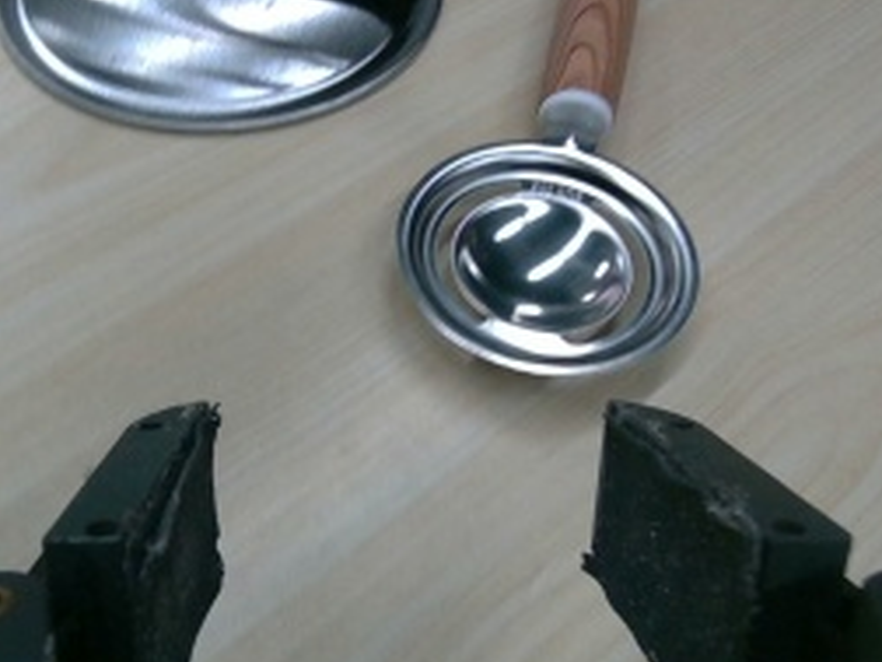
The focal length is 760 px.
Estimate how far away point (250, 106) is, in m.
0.249
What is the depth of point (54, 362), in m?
0.203
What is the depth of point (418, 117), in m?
0.256
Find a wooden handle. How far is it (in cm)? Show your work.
Pixel: (579, 64)
Endpoints: (555, 34), (628, 46)
Span in the image = √((628 - 555)² + (46 - 34)²) = 74 px
True span ≈ 2.4 cm
Distance = focal length × true span / span in the image = 760 × 2.4 / 74 = 24.6 cm
